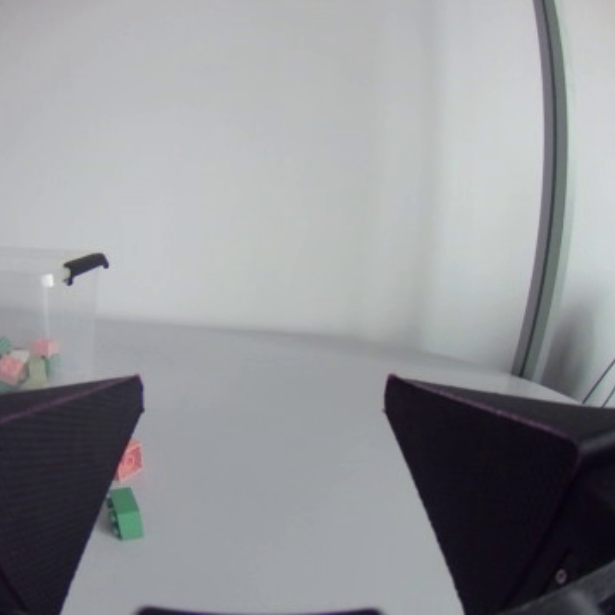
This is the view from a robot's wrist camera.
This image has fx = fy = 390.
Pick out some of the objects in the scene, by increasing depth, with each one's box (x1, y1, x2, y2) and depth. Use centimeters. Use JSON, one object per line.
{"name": "green toy block", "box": [107, 488, 145, 541], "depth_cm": 24.2}
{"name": "pink toy block", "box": [115, 439, 143, 481], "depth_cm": 32.8}
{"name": "green toy block", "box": [28, 355, 48, 384], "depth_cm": 38.8}

